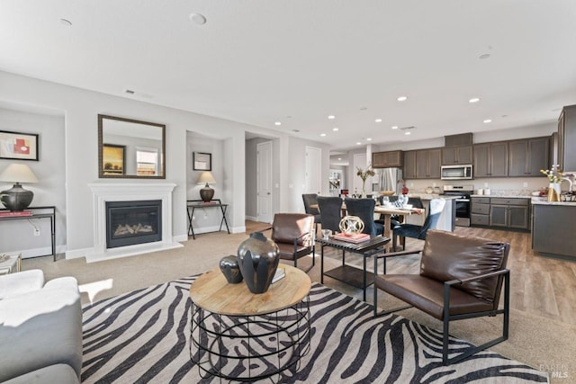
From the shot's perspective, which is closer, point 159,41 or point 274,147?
point 159,41

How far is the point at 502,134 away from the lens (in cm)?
670

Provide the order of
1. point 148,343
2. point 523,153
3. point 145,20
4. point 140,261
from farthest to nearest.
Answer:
point 523,153 → point 140,261 → point 145,20 → point 148,343

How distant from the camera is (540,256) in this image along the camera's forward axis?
402 cm

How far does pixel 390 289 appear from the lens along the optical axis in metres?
2.06

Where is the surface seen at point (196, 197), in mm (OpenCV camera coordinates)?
(-2136, 126, 5852)

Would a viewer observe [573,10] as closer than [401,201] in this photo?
Yes

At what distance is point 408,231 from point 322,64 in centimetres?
277

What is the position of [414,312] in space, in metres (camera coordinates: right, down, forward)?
(1.17, 1.11, 2.31)

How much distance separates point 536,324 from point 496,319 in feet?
0.95

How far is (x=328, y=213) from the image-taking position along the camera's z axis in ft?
13.3

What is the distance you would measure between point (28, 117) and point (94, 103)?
0.95 meters

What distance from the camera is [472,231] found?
6156mm

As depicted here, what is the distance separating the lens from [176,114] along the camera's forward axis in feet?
16.4

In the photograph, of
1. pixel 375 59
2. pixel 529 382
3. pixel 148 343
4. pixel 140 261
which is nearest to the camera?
pixel 529 382

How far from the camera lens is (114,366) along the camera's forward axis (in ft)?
5.39

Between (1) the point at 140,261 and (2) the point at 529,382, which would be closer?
(2) the point at 529,382

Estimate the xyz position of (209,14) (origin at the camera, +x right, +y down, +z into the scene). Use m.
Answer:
(-0.70, -1.57, 2.22)

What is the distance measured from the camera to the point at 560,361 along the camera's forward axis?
5.54 ft

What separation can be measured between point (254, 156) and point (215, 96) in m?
3.62

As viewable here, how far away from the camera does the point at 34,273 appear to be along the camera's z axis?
2.06m

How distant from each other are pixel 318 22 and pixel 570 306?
144 inches

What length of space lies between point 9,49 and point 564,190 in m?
10.2
